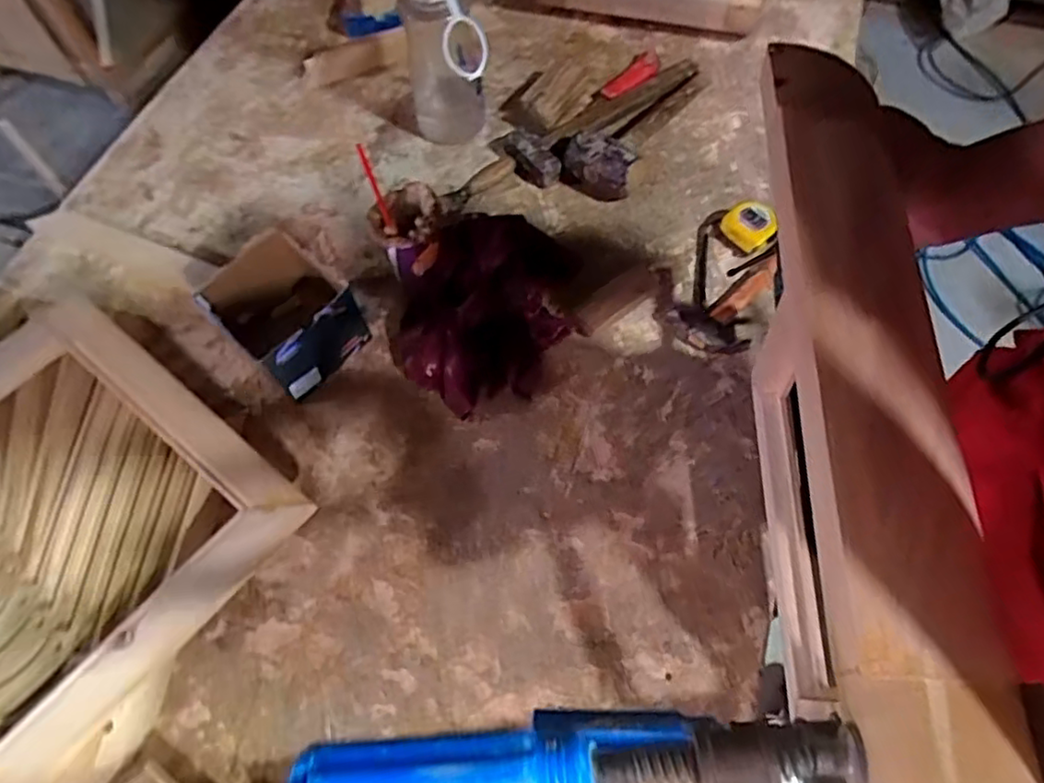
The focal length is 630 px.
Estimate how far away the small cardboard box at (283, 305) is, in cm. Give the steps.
Edges: (232, 260), (340, 368)
Real size ≈ 19.3 cm
Size in the image = √((340 - 232)² + (368 - 260)²) = 153 px
Distance from the camera = focal length × real size / size in the image = 630 × 19.3 / 153 = 79.5 cm
